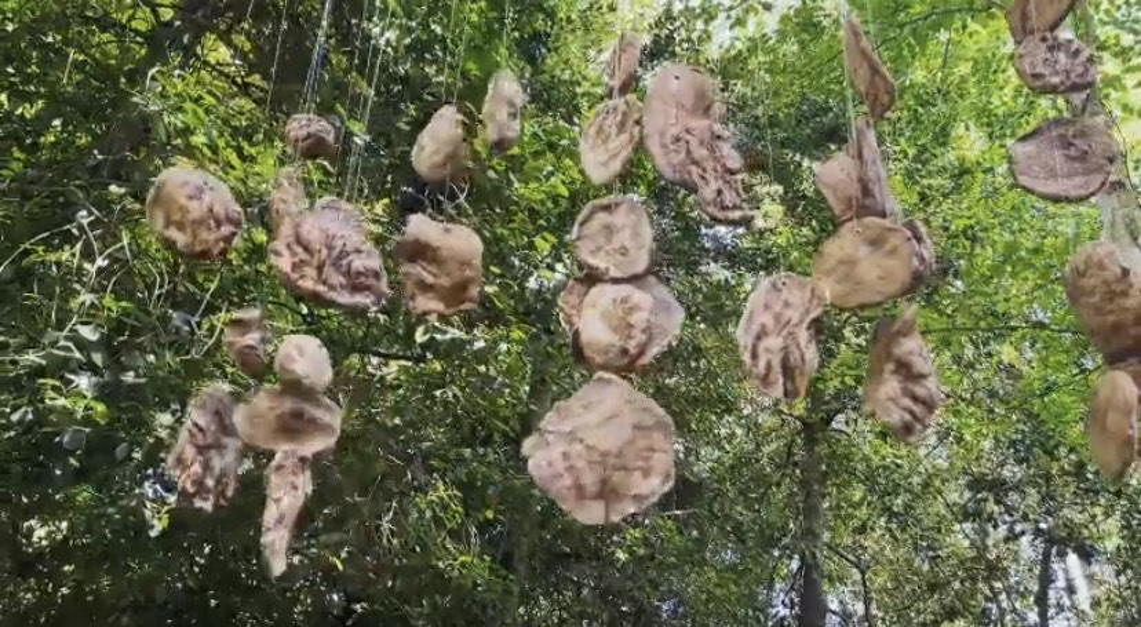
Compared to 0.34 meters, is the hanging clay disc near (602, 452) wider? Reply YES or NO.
NO

